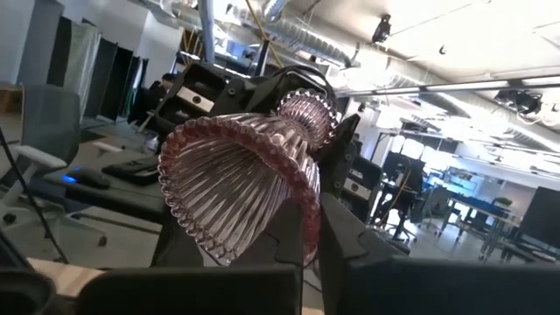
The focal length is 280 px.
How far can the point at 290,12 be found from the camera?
13.644ft

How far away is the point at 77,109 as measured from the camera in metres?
2.09

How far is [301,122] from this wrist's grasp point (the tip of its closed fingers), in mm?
54

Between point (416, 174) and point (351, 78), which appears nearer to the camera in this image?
point (416, 174)

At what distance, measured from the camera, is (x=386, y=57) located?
178.20 inches

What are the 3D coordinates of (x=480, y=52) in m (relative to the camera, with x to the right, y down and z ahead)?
(2.644, -1.387, 3.674)

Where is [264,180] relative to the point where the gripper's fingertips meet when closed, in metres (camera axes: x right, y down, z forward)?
(-0.017, -0.008, 0.030)

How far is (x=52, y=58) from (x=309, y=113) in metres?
6.05

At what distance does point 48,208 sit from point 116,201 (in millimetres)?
1282

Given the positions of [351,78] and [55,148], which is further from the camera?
[351,78]

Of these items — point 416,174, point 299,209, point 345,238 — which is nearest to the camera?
point 345,238

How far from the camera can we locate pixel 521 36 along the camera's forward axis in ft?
10.34

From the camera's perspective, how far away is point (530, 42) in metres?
3.19

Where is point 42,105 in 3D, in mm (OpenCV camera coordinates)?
(-1497, -336, 1789)

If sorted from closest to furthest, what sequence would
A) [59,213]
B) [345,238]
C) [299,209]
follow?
[345,238] → [299,209] → [59,213]

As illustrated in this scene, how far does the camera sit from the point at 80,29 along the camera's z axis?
4.57 meters

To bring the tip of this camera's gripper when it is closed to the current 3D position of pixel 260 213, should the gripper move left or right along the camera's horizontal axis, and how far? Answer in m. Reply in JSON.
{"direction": "left", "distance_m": 0.019}

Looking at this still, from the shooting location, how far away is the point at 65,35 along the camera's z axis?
462.7cm

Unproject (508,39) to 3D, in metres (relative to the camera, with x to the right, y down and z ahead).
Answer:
(2.682, -1.378, 3.274)

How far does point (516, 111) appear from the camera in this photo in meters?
4.56

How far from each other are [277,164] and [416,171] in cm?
468.9

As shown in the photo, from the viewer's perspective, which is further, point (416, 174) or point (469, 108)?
point (469, 108)

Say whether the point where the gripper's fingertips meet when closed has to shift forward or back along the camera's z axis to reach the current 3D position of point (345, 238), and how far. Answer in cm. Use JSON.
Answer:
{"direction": "back", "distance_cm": 3.8}

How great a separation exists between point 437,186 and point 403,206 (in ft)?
5.22

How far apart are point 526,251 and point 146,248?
2926 mm

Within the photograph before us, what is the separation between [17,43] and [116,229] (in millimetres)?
4389

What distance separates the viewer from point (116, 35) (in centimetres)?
548.1
